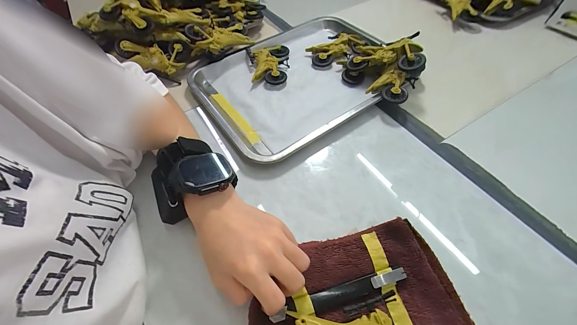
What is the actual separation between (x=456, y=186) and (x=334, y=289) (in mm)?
201

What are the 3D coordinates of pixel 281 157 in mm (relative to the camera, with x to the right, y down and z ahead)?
(-9, -7, 326)

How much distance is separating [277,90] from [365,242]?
0.924 feet

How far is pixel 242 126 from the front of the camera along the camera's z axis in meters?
0.378

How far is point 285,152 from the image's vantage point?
32.8 cm

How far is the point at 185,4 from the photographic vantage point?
0.496 metres

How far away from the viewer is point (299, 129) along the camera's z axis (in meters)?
0.368

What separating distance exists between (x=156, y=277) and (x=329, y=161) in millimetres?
247

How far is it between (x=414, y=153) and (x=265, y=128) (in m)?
0.214

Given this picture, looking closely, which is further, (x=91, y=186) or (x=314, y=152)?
(x=314, y=152)

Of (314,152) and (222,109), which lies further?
(222,109)

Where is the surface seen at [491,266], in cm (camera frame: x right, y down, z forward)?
(21.0, 10.7, 25.5)

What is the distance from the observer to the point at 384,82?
389mm

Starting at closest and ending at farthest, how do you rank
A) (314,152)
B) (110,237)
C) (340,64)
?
(110,237) → (314,152) → (340,64)

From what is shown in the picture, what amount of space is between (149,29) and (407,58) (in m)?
0.420

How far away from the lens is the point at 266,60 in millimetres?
437

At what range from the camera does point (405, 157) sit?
32.9 centimetres

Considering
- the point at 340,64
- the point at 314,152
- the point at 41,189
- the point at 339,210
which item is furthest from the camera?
the point at 340,64

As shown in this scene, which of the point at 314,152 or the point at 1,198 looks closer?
the point at 1,198

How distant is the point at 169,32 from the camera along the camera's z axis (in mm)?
444

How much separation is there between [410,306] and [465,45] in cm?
53.0

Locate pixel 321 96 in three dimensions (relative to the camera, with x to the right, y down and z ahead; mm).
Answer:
(54, -110, 410)

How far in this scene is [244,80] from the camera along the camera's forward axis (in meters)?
0.440
